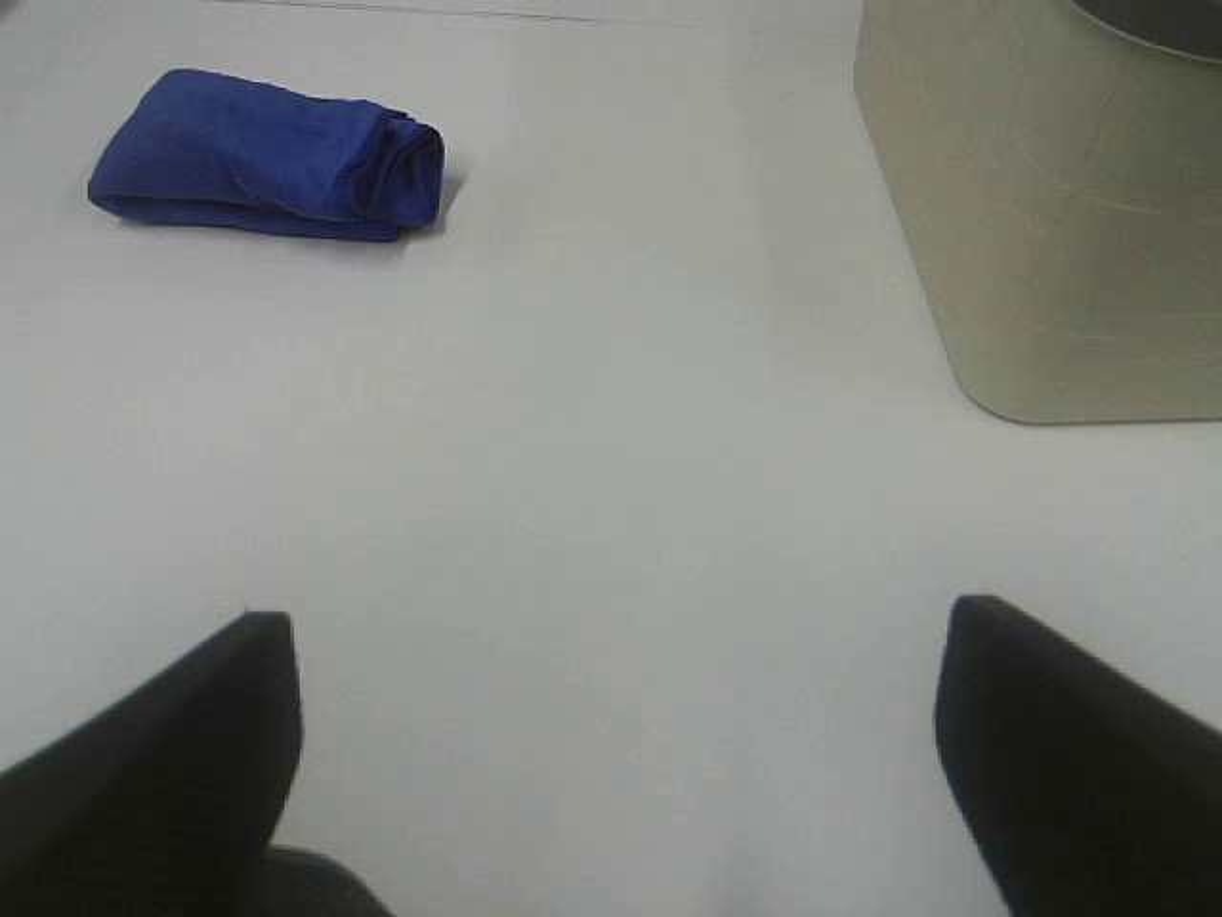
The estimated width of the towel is 81 mm.
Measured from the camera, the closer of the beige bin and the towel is the beige bin.
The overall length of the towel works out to 180 mm.
